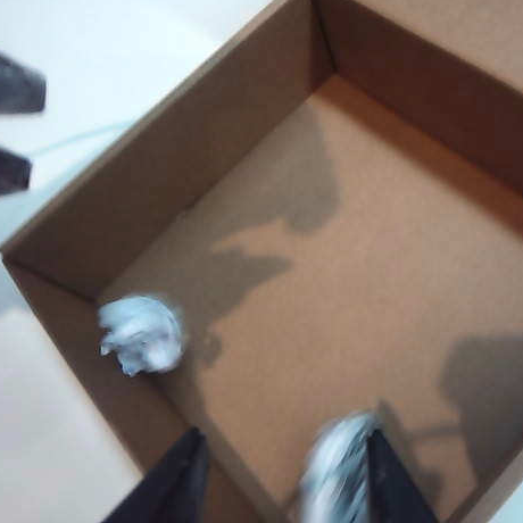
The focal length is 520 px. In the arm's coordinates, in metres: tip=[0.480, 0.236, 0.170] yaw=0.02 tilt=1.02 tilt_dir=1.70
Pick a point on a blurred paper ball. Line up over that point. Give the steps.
Blurred paper ball: at (337, 468)
Going straight down, the gripper lands at: (366, 478)
Offset right in the image ≈ -0.010 m
Offset up in the image ≈ 0.002 m
Image right, in the arm's axes = (cos(yaw), sin(yaw)) = (cos(0.02), sin(0.02)) = (1.000, 0.020)
Image up, in the arm's axes = (-sin(yaw), cos(yaw)) = (-0.020, 1.000)
Move = offset right × image right + offset up × image up = -0.010 × (1.000, 0.020) + 0.002 × (-0.020, 1.000) = (-0.010, 0.002) m
New position = tip + move = (0.480, 0.236) + (-0.010, 0.002) = (0.470, 0.238) m
Distance to move = √((-0.010)² + 0.002²) = 0.010 m
Lined up already (within 0.02 m)? 0.010 < 0.02, so yes
